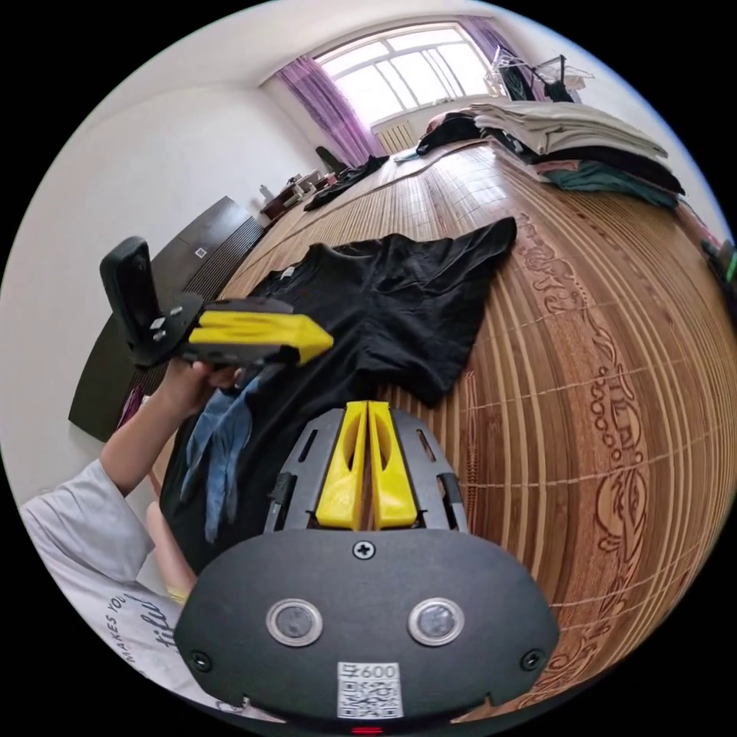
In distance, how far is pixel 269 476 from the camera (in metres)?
0.22

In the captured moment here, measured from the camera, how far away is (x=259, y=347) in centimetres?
13.7

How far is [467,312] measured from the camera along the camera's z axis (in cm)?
17.1

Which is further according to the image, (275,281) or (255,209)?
(255,209)

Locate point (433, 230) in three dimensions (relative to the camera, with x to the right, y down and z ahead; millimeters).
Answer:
(98, -215, 264)

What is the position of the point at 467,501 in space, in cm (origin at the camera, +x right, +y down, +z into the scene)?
(6.4, 7.8, 11.5)

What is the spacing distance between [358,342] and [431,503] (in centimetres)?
19.6

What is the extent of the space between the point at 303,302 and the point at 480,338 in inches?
11.97

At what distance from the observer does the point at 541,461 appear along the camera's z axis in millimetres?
92

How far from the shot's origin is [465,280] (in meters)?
0.18

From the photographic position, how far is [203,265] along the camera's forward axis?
1163 mm

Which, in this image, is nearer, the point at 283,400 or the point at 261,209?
the point at 283,400

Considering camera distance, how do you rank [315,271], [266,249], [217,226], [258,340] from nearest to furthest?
[258,340] < [315,271] < [266,249] < [217,226]

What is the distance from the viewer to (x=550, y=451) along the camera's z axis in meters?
0.09

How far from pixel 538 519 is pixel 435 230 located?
34.1 centimetres

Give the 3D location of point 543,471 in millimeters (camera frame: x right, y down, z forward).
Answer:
(98, 52, 89)

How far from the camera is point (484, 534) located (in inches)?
3.79

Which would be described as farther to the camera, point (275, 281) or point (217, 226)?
point (217, 226)

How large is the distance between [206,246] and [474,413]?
1.94 m

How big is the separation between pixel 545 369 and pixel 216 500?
1.440 ft

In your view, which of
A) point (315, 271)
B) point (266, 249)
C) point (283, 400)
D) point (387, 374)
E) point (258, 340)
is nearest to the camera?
point (258, 340)

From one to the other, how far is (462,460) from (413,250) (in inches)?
10.66

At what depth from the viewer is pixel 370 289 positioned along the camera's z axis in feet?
0.91
